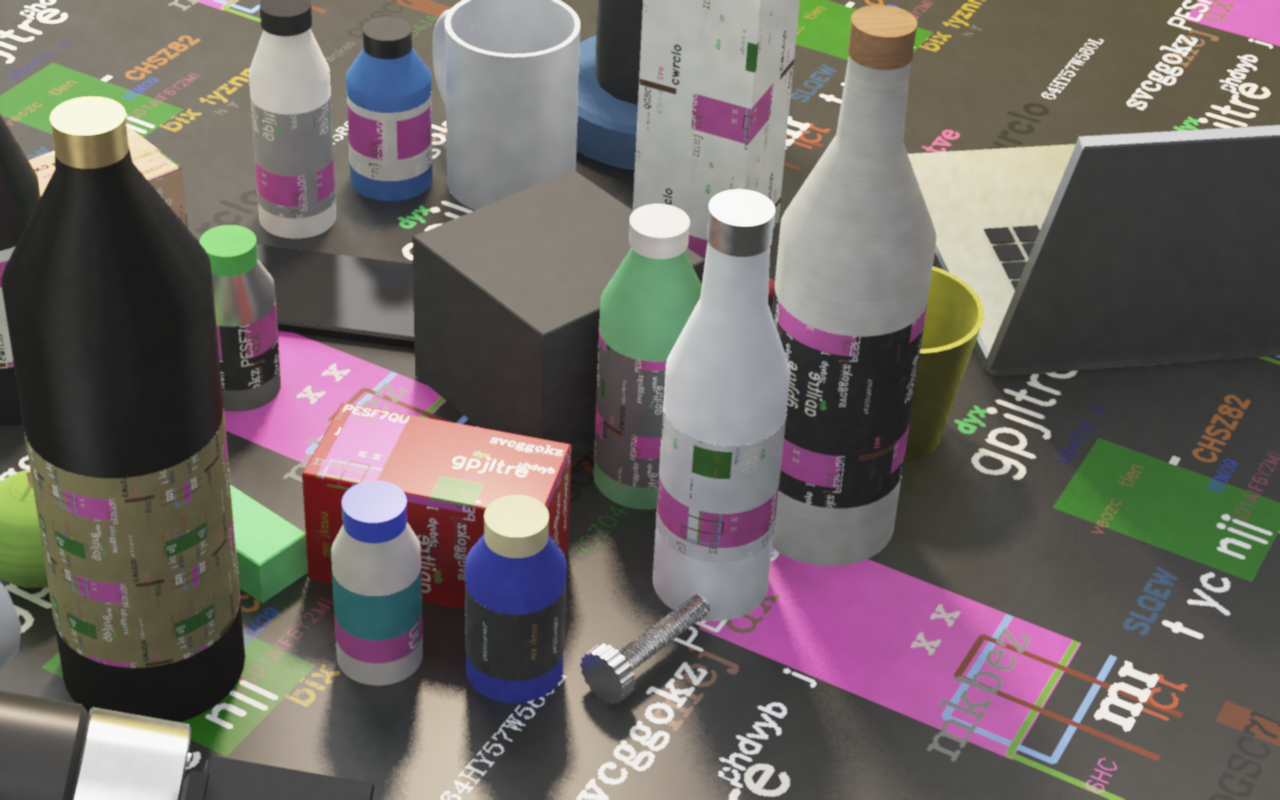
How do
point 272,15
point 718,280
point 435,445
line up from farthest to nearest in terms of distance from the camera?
1. point 272,15
2. point 435,445
3. point 718,280

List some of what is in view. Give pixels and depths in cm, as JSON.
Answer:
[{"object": "box", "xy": [521, 308], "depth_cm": 120.7}]

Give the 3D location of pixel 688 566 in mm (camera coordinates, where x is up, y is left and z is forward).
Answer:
(-83, -24, 1149)

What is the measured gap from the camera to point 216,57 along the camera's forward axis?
62.52 inches

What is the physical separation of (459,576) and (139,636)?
6.70 inches

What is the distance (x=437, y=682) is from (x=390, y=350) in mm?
272

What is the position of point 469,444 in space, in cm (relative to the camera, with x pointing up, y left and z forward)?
(-2.2, 8.6, 115.7)

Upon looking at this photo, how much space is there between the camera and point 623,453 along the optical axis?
47.75 inches

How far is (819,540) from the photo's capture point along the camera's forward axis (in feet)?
3.914

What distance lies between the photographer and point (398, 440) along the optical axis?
1157mm

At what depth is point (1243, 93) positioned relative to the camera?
1.610 meters

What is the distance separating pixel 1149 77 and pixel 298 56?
62.3 cm

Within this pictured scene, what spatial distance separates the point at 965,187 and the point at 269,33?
0.453m

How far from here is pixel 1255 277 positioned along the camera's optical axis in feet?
4.225

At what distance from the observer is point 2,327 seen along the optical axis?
4.018 feet

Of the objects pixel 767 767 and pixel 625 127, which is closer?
pixel 767 767

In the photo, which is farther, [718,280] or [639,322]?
[639,322]

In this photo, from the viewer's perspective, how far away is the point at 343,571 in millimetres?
1082
